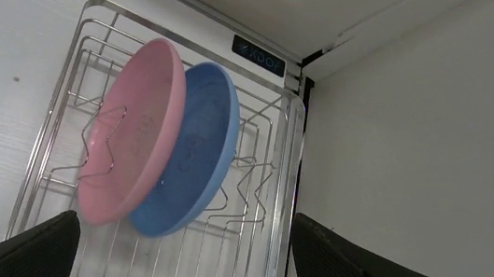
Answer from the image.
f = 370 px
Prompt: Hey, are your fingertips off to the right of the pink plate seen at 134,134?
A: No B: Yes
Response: B

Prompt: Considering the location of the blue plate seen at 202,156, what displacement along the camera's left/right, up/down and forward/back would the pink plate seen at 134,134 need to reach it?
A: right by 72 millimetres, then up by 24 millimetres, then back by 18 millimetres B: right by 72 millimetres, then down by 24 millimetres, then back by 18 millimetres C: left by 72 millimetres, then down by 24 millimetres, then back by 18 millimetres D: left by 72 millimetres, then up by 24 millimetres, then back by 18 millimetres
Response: B

